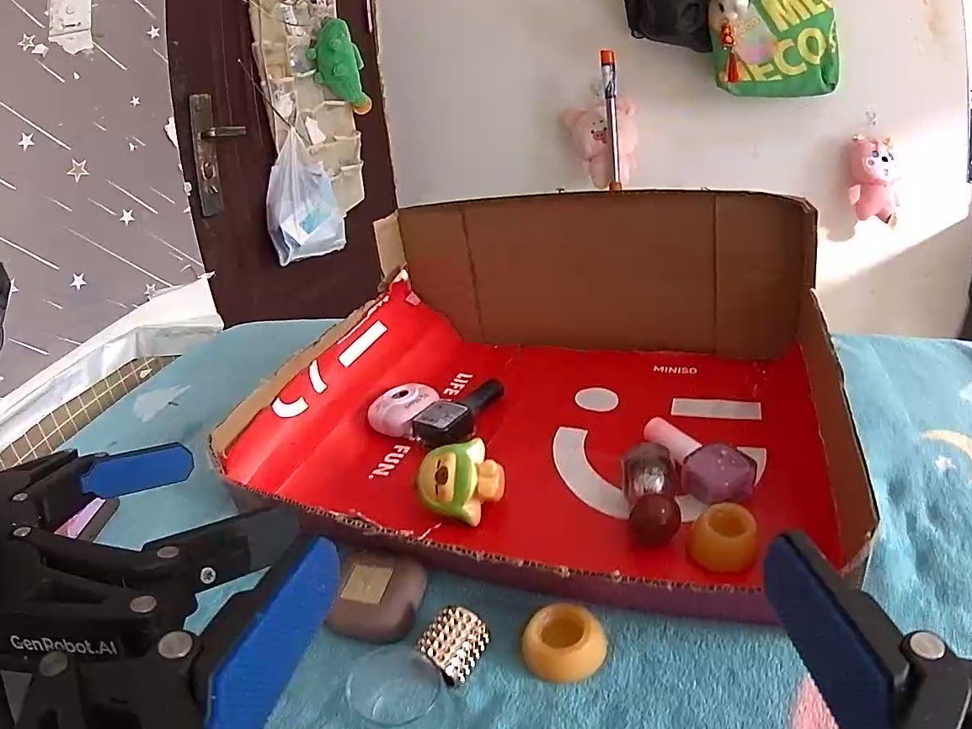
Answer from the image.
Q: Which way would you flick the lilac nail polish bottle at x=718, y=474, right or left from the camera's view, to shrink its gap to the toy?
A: left
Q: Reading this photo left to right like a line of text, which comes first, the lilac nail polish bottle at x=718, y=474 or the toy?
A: the toy
